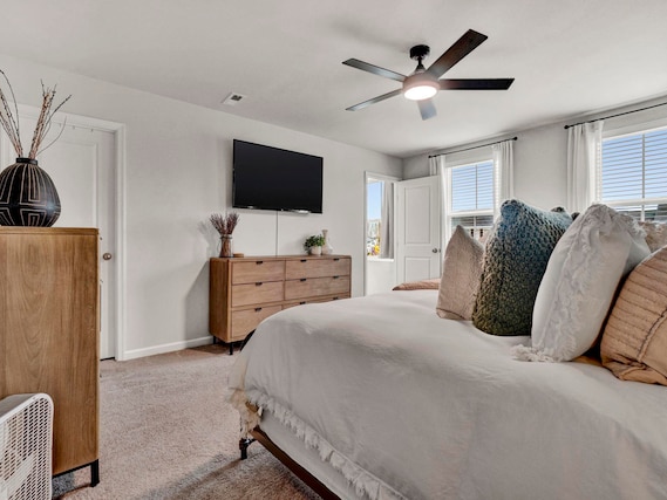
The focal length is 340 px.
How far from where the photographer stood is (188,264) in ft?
11.7

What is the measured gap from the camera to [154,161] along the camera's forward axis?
11.0 ft

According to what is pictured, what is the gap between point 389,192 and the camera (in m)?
6.50

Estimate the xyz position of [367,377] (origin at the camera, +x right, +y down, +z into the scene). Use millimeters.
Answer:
(107, 404, 1092)

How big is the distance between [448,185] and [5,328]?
5.13 metres

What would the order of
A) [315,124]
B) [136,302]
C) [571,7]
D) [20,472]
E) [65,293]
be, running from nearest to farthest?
[20,472] → [65,293] → [571,7] → [136,302] → [315,124]

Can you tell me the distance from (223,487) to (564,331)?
149cm

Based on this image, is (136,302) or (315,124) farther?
(315,124)

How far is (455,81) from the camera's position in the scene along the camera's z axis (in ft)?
8.11

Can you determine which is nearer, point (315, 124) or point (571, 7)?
point (571, 7)

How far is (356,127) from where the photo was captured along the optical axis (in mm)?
4301

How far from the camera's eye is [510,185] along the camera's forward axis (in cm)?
449

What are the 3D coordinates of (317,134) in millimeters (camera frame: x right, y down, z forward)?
(-221, -1541, 4567)

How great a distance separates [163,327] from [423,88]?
10.4 feet

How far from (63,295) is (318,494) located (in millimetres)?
1307

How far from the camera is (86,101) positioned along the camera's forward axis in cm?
299

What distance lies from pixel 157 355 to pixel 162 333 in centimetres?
21

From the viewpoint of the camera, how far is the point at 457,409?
0.87 m

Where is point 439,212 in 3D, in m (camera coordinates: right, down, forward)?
(1.57, -0.56, 5.16)

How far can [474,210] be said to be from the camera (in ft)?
16.2

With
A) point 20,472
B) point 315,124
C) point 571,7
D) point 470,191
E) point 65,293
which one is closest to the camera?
point 20,472

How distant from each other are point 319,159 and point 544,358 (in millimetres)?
4066
